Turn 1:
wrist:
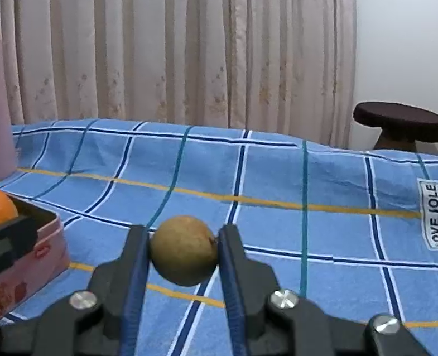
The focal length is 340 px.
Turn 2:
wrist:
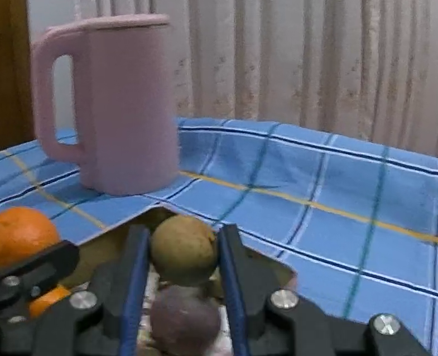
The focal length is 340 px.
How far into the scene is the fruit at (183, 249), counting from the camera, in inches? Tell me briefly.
Roughly 4.4 in from the viewpoint.
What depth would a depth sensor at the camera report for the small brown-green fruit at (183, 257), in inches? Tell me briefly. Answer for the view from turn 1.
4.3 in.
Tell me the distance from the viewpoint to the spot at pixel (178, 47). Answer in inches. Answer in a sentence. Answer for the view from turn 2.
That's 38.9 in.
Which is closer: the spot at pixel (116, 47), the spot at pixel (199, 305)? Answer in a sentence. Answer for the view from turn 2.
I'd say the spot at pixel (199, 305).
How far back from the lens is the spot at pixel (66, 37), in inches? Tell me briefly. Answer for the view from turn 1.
Approximately 39.3 in.
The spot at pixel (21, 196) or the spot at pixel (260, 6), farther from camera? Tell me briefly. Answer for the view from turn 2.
The spot at pixel (260, 6), by depth.
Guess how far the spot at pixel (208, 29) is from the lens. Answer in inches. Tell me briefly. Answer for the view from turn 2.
Maybe 40.2 in.
